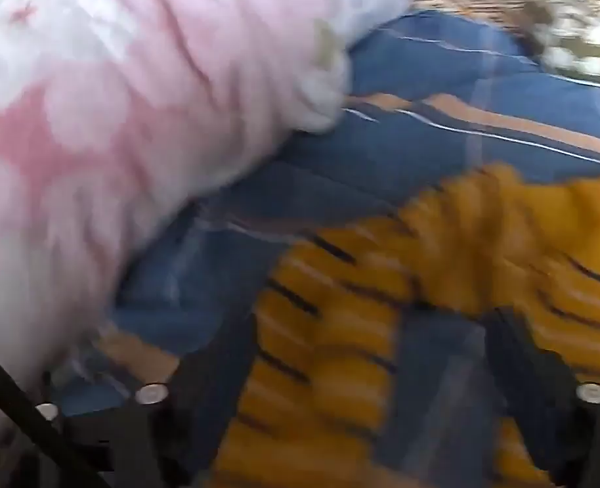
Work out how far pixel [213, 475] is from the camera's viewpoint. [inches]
Close to 9 inches.
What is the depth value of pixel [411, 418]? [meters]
Its depth is about 0.23 meters.
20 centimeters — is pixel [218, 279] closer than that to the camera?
no
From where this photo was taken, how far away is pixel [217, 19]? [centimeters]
Around 22 centimeters.
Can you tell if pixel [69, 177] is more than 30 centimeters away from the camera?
no
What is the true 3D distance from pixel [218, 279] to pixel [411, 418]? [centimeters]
17 centimeters or so.
